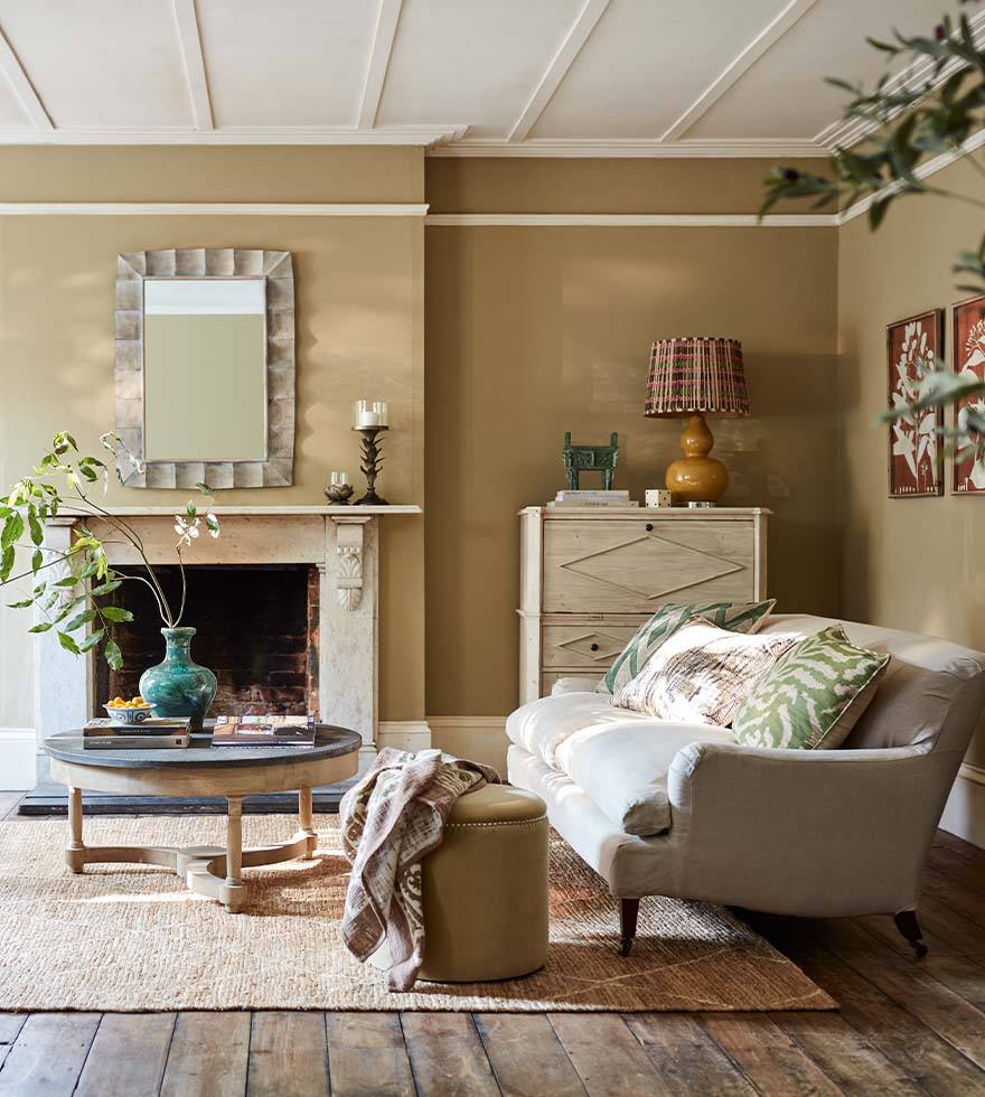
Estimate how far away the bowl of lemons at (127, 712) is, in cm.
381.8
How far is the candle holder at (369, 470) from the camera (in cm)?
526.2
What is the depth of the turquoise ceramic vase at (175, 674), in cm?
389.5
